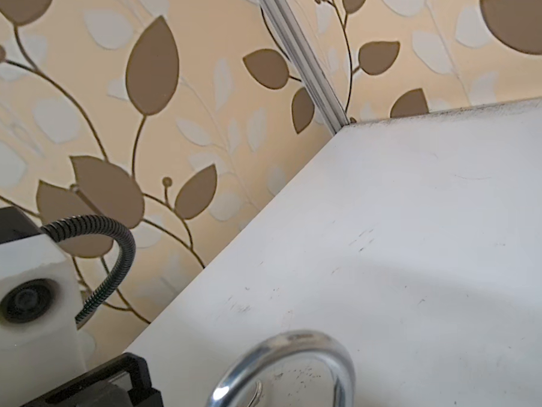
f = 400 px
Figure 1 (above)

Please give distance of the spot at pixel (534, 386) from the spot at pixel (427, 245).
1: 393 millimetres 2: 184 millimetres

2

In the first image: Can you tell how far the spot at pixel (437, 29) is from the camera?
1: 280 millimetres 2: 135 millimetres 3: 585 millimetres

3

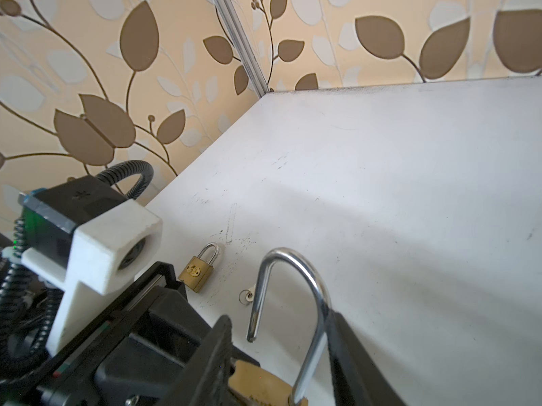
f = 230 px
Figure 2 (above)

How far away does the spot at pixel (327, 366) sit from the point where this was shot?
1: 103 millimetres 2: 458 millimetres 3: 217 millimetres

3

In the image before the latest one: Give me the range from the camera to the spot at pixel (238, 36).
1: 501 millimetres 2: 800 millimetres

2

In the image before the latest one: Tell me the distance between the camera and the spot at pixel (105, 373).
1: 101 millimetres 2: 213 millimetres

2

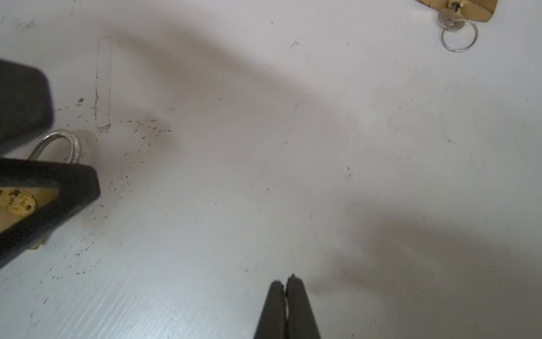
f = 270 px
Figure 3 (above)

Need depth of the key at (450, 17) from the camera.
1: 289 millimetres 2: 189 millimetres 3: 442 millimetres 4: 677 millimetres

2

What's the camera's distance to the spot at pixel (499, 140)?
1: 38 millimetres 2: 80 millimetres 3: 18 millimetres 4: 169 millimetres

4

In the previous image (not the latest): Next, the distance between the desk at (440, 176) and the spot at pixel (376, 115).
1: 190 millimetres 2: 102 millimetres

1

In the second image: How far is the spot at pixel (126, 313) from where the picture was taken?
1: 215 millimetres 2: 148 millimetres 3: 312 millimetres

2

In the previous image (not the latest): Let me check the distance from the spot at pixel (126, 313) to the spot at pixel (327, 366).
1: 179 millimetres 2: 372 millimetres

1

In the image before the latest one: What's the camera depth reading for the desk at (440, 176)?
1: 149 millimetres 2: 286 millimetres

2

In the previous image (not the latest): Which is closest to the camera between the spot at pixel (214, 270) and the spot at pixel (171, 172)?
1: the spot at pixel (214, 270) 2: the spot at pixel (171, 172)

1

